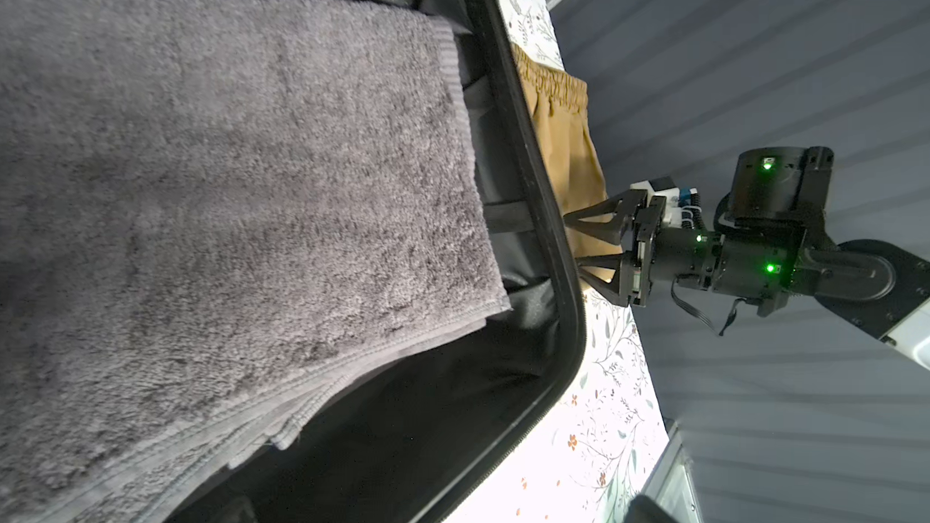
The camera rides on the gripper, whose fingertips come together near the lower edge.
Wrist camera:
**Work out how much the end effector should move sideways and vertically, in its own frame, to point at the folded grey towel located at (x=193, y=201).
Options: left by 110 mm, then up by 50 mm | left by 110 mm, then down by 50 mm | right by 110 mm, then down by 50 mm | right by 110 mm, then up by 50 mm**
left by 110 mm, then up by 50 mm

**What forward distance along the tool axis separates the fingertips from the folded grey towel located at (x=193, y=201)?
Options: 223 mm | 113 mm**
113 mm

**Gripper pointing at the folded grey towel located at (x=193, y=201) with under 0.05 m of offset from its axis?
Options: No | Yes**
No

